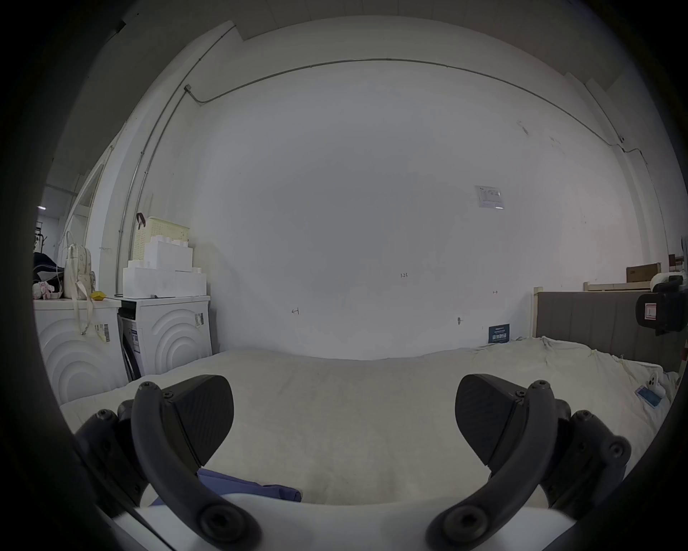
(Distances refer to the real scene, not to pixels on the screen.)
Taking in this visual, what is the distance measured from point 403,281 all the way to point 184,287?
4.321 feet

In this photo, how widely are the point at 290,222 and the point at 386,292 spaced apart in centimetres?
73.6

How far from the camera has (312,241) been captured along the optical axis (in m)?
1.210

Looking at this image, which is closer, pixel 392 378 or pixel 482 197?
pixel 392 378

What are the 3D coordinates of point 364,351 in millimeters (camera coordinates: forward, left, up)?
(1132, -114, -442)

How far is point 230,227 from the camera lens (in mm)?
1291

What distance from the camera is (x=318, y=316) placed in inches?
46.45

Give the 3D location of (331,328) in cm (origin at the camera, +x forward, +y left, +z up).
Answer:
(116.5, 7.6, -30.7)

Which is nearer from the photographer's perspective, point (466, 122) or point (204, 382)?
point (204, 382)

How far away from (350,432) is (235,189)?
1.618 m

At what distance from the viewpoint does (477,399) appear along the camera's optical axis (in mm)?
63

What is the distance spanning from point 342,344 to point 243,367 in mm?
570

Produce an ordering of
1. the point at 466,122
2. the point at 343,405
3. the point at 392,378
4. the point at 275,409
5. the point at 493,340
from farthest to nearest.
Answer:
the point at 466,122
the point at 493,340
the point at 392,378
the point at 343,405
the point at 275,409

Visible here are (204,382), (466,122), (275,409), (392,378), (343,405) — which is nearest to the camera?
(204,382)

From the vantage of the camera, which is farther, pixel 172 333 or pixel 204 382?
pixel 172 333

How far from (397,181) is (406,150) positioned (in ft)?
0.893

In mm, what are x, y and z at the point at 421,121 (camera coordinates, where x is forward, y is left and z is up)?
(1171, -578, 1170)

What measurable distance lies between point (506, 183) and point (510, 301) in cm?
85.5

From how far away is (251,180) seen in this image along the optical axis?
4.240 feet

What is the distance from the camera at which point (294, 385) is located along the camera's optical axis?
0.718 m

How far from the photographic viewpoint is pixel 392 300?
1135mm

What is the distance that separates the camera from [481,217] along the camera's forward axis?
1.096m

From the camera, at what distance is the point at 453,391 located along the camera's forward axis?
1.918ft
